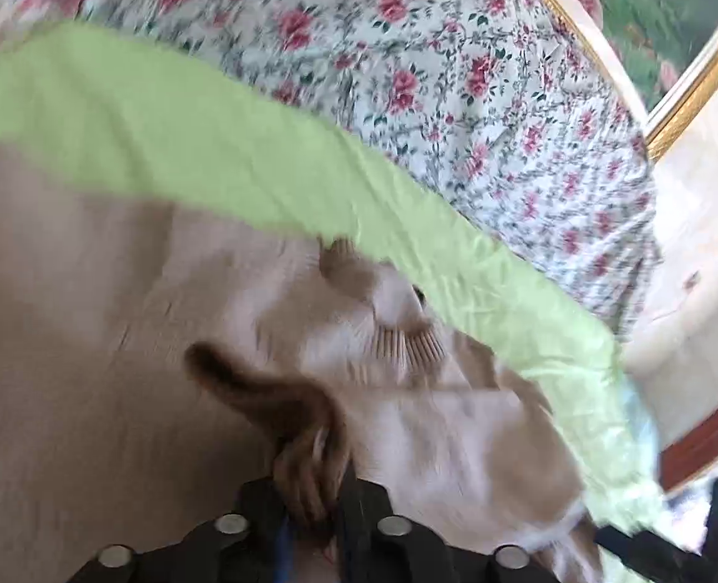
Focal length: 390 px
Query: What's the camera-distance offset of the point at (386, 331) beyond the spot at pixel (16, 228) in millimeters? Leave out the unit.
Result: 138
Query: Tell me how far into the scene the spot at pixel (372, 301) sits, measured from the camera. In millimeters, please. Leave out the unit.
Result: 288
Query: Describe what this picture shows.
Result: A black gripper pinches a brown knitted garment lying on light green fabric, with floral fabric and part of a gold-framed picture beyond it.
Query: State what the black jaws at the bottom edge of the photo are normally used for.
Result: They are used for gripping and moving things.
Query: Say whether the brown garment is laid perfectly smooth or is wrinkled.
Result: wrinkled and bunched up
